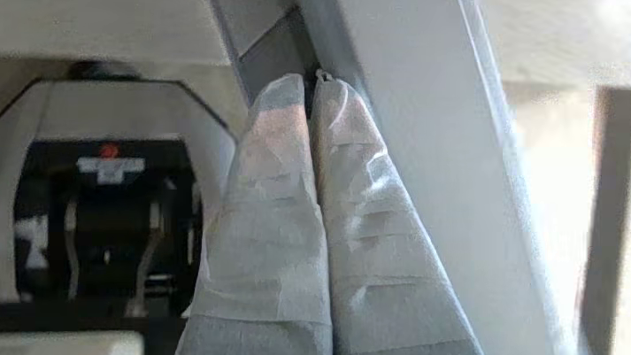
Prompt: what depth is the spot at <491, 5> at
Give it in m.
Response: 0.415 metres, roughly.

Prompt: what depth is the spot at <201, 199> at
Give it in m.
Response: 0.996 metres, roughly.

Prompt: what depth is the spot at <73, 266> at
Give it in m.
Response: 0.966 metres, roughly.

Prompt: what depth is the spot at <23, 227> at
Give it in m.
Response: 0.930 metres, roughly.

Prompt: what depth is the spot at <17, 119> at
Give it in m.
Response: 0.882 metres, roughly.

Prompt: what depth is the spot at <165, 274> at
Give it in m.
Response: 1.009 metres, roughly.

